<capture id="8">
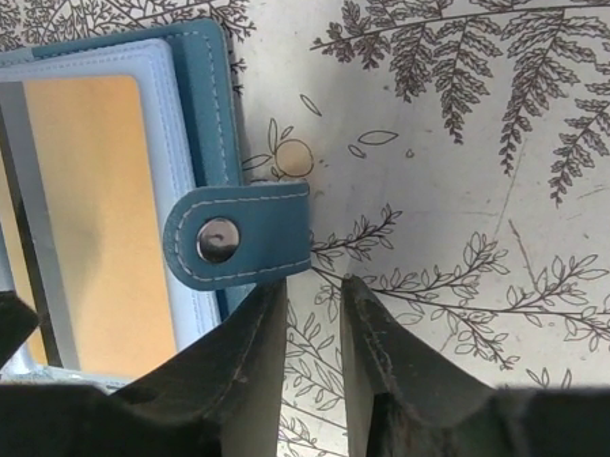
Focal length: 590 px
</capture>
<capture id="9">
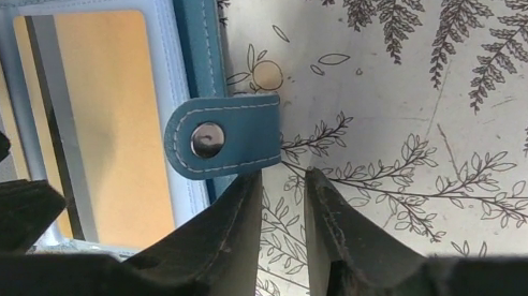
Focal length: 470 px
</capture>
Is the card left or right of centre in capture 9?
left
